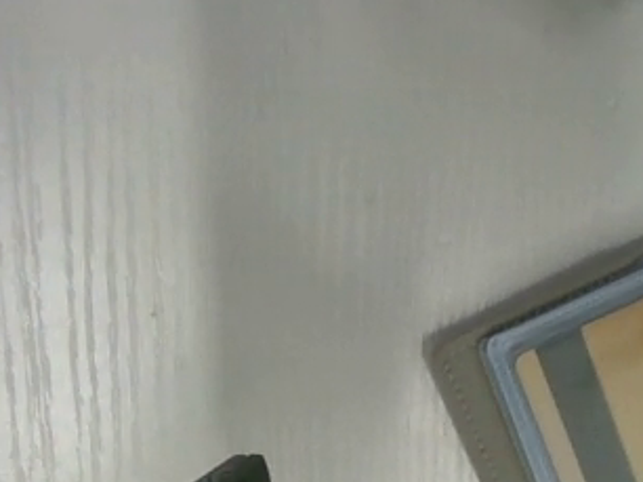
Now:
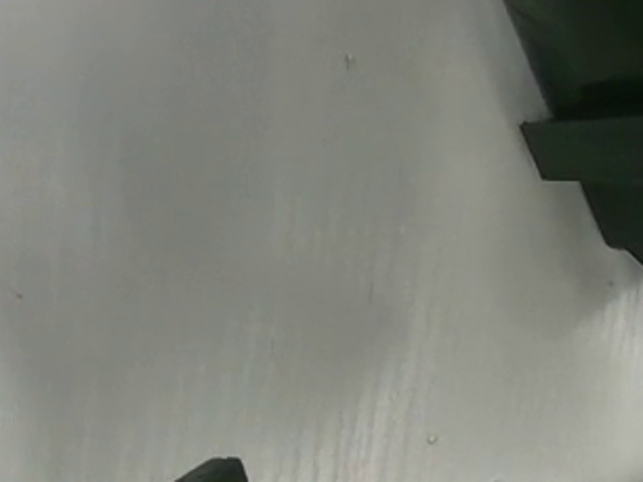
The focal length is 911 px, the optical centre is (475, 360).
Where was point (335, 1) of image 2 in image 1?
out of view
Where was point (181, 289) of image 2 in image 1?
[94, 42]
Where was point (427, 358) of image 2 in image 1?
[350, 105]
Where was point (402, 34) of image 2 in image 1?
out of view
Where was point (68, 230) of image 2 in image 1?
out of view
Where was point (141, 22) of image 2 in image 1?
out of view
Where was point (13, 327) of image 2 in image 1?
out of view
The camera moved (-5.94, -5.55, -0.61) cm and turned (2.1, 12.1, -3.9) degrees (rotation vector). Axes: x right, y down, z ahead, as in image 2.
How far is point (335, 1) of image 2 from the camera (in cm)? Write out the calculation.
In image 1: out of view, so can't triangulate
Depth ≈ 18.8 cm
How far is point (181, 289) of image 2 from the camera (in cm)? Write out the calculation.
In image 1: (94, 42)
Lens distortion: small
With the camera's turn undone = (94, 42) rotated by (-2.1, -12.1, 3.9) degrees = (-125, 9)
Parallax in x = -125 − 181 = -306 px
Pixels from centre = -125 − 475 = -600 px
Depth = (focal length × move right − pixels from centre × move ahead) ÷ parallax = (911 × (-5.94) − (-600) × (-0.61)) ÷ (-306) = (-5411.34 − 366) ÷ (-306) = -5777.34 ÷ (-306) = 18.9 cm
